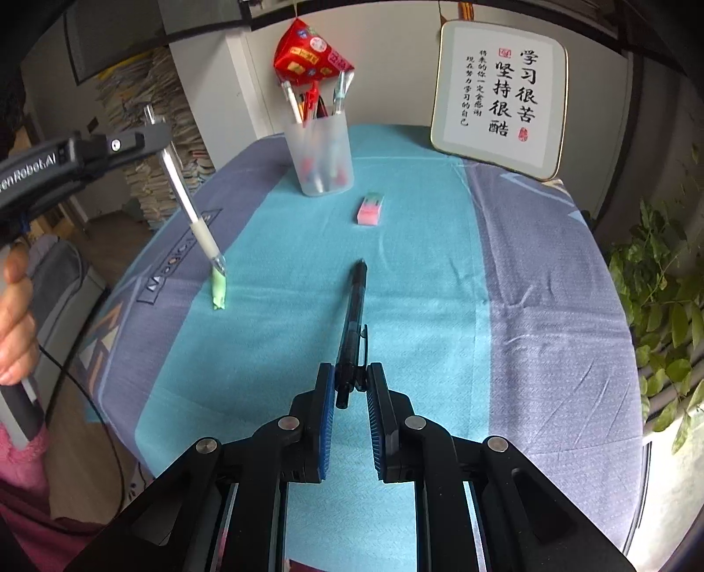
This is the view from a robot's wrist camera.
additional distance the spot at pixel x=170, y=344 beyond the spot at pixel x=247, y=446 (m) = 0.130
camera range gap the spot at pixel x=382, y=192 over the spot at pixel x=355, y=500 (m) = 0.169
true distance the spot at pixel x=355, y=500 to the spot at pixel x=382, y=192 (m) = 0.289
